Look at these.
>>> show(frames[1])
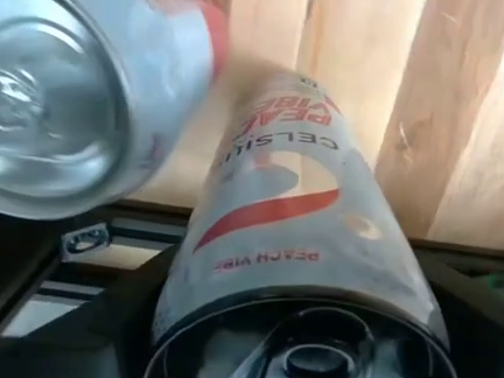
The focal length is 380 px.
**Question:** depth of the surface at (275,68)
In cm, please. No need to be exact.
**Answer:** Approximately 19cm.

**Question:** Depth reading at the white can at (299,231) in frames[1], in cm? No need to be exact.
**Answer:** Its depth is about 7cm.

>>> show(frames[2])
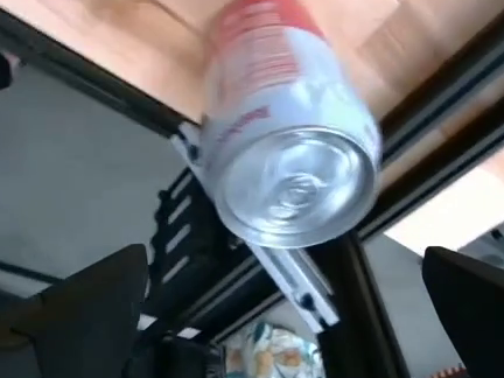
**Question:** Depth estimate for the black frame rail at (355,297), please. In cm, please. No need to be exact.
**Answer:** It's about 22cm away.

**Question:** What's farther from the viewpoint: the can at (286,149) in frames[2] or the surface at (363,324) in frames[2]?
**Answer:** That's the surface at (363,324) in frames[2].

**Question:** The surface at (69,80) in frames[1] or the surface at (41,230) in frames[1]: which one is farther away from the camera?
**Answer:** I think the surface at (41,230) in frames[1].

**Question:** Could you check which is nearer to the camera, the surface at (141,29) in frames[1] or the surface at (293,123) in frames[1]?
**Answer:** The surface at (141,29) in frames[1] is nearer the lens.

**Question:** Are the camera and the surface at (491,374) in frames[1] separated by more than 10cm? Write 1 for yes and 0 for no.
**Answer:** 0

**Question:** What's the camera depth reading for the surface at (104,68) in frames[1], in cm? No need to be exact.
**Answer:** The camera is 8cm from the surface at (104,68) in frames[1].

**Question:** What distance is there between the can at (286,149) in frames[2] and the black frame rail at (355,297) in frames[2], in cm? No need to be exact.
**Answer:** About 14cm, straight-line.

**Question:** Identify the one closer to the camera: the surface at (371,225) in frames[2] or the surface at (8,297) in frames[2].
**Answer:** The surface at (371,225) in frames[2].

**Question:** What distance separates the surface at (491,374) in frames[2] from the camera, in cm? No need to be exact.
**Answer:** Roughly 8cm.

